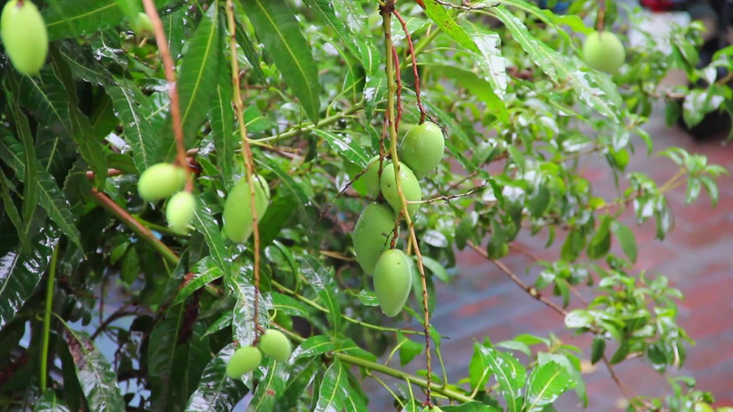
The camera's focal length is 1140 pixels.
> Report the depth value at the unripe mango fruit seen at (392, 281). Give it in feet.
4.5
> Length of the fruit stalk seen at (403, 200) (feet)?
1.5
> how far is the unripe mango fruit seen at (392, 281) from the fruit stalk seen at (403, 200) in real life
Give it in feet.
0.4
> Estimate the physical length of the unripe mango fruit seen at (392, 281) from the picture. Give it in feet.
0.3
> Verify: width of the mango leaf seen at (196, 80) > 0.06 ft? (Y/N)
Y.
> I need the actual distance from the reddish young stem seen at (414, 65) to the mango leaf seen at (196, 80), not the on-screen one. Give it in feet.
0.9
